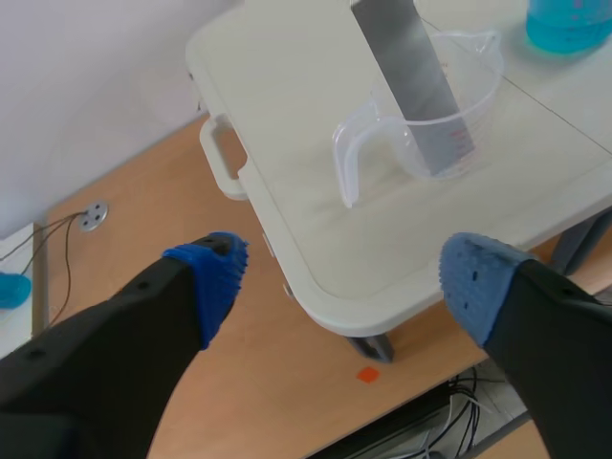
The distance between the lens and the spot at (178, 361) is 9.7 centimetres.
The distance from the spot at (282, 37) to the spot at (394, 68) is 26.1 centimetres.
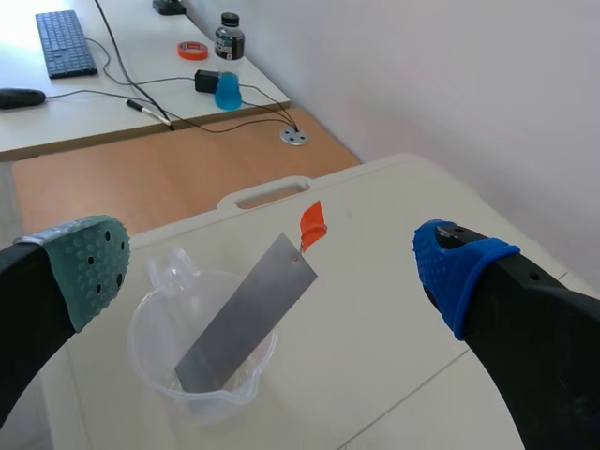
The distance between the lens and the spot at (191, 247) is 38.0 centimetres.
The distance from the spot at (382, 324) to the spot at (235, 322) is 16.0 centimetres.
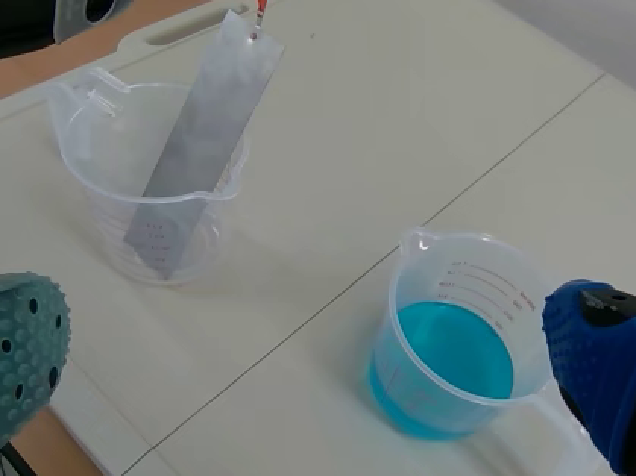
The distance between the lens and the spot at (451, 41) is 55.4 centimetres.
The distance from the spot at (236, 272) to the spot at (478, 181) is 19.7 centimetres.
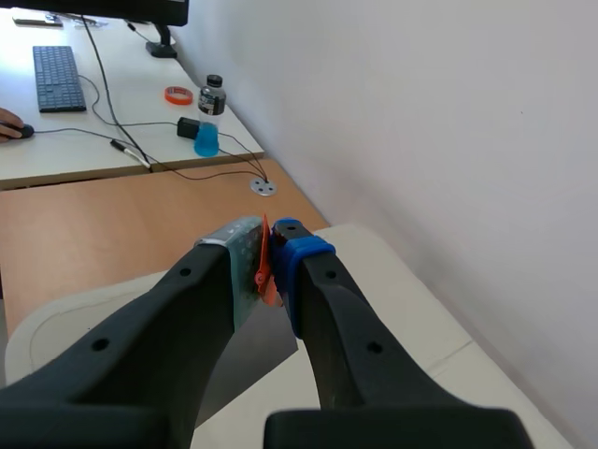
The distance between the lens and the spot at (230, 37) is 118.6 centimetres.
The distance from the spot at (578, 184) to the spot at (333, 67) is 55.6 centimetres.
